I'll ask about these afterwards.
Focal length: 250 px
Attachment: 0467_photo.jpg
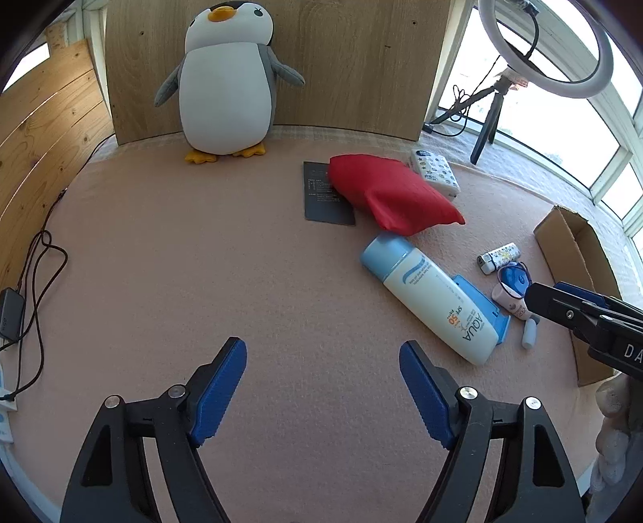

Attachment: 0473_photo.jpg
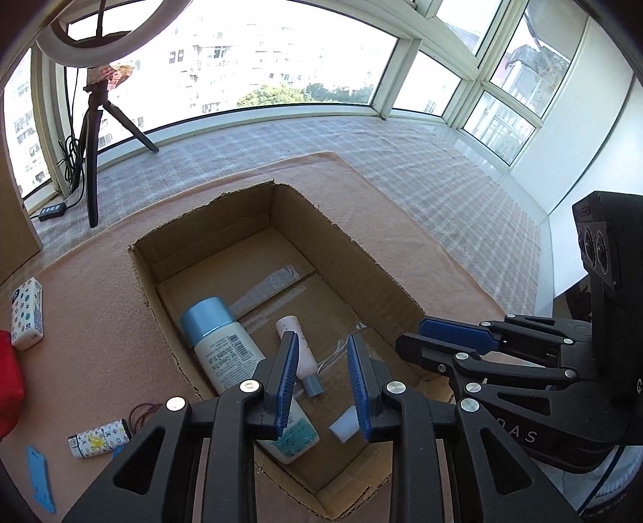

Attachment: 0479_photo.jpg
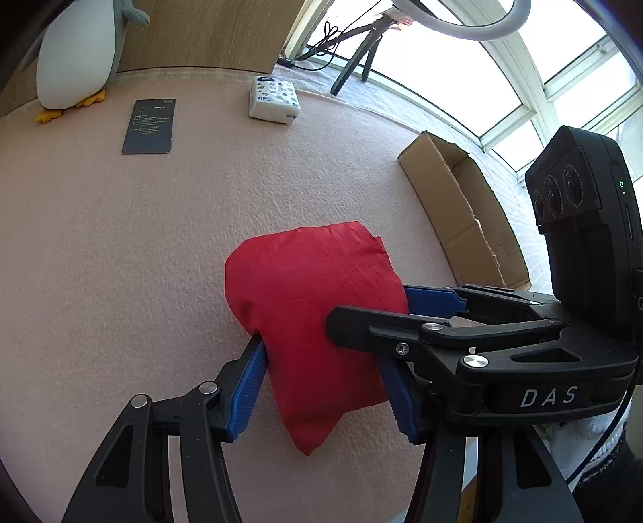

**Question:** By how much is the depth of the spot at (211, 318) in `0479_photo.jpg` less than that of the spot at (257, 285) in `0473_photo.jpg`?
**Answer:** 8.9cm.

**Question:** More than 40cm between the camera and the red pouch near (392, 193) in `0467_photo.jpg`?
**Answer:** No.

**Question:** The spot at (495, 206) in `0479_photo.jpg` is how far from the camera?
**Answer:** 34.7cm.

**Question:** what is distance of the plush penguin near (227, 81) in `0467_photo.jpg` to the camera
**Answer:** 18.1cm.

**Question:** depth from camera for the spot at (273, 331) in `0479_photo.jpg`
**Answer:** 10.5cm.

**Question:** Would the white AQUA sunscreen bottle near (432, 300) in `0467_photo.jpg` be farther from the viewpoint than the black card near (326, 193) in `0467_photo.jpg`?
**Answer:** No.

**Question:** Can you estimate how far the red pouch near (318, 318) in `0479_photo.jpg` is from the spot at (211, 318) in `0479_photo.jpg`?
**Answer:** 7.8cm.

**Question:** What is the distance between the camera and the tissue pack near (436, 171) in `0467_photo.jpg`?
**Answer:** 25.7cm.

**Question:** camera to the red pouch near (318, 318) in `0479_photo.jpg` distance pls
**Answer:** 10.7cm.

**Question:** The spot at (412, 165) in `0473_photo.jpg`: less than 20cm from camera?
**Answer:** No.

